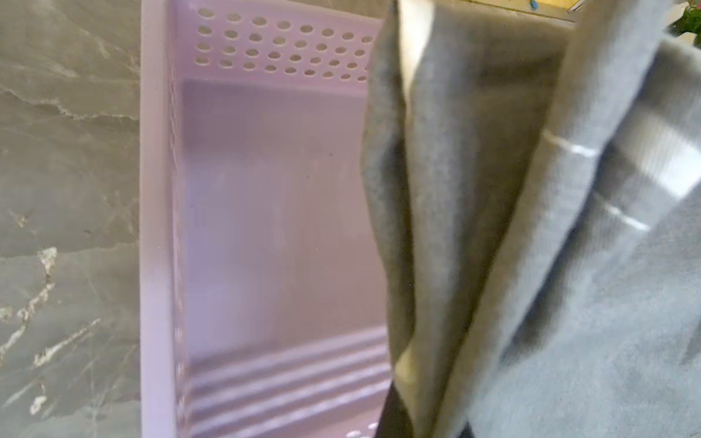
[request] From the camera, how far is the spot at pixel (661, 52)?
[reply] 5.8 cm
[request] the depth at the spot at pixel (329, 417)?
[reply] 27.9 cm
[request] Tell me how far into the scene the spot at pixel (0, 117) sits, measured from the camera.
[reply] 25.3 cm
[request] How far is the spot at pixel (207, 31) from where the picture was taken?
[reply] 25.0 cm
[request] For this image, is the camera closer to the spot at pixel (689, 101) or not, when compared with the spot at pixel (261, 144)? Yes or no?
[reply] yes
[request] Tell me the distance from the viewpoint to the spot at pixel (58, 81).
[reply] 26.6 cm
